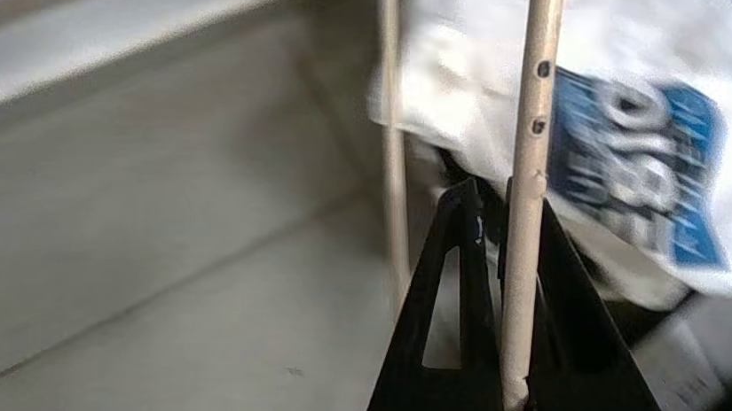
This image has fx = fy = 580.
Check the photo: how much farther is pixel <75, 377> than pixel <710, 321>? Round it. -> With pixel <710, 321> set to zero depth, pixel <75, 377> sits at 6 in.
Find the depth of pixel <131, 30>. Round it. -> From where the picture was taken, pixel <131, 30> is about 25 in away.
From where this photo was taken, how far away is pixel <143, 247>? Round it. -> The distance between the camera and pixel <143, 247> comes out to 28 in.
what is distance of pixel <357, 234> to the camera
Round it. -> Pixel <357, 234> lies at roughly 30 in from the camera.
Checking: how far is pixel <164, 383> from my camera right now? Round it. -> In this image, the depth of pixel <164, 383> is roughly 28 in.
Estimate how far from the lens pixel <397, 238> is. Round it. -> Along the camera's viewing axis, pixel <397, 238> is 30 in out.
